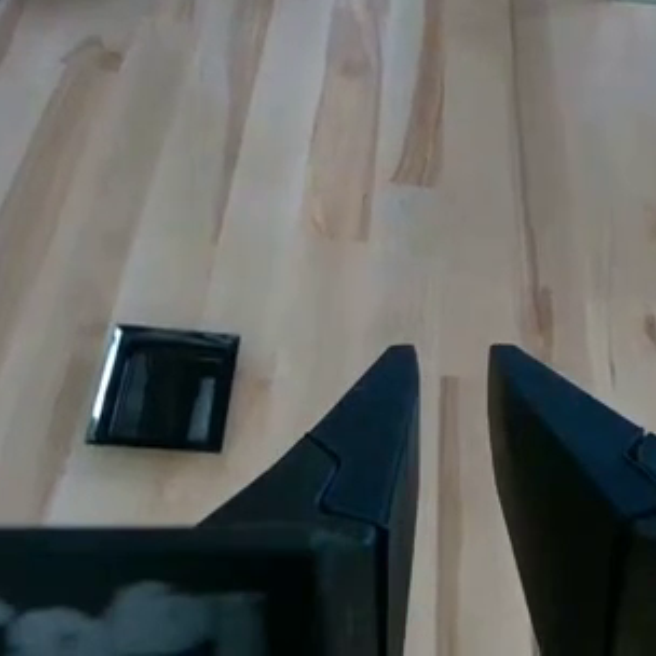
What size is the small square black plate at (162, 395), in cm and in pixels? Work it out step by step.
Actual size: about 6.2 cm
Edge pixels: (100, 383), (229, 394)
Size in pixels = sqrt((229 - 100)^2 + (394 - 383)^2) = 129 px
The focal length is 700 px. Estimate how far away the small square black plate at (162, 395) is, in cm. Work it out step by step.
Depth = focal length * actual size / size in pixels = 700 * 6.2 / 129 = 33.6 cm
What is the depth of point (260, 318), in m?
0.382
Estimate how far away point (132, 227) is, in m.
0.402
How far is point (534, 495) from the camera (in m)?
0.083
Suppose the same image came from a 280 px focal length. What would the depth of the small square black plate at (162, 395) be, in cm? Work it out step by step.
Depth = focal length * actual size / size in pixels = 280 * 6.2 / 129 = 13.5 cm
